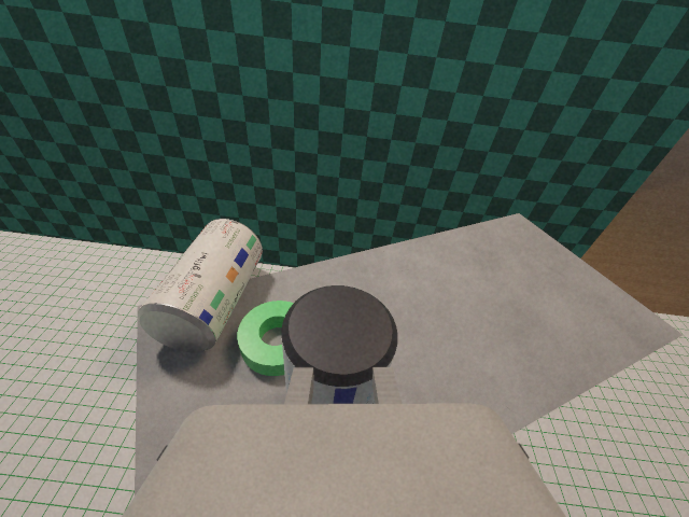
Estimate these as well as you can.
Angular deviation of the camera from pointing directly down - 47°
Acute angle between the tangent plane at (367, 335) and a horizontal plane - 0°
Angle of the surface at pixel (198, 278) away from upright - 73°
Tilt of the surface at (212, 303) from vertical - 37°
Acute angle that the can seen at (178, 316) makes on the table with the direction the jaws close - 80°
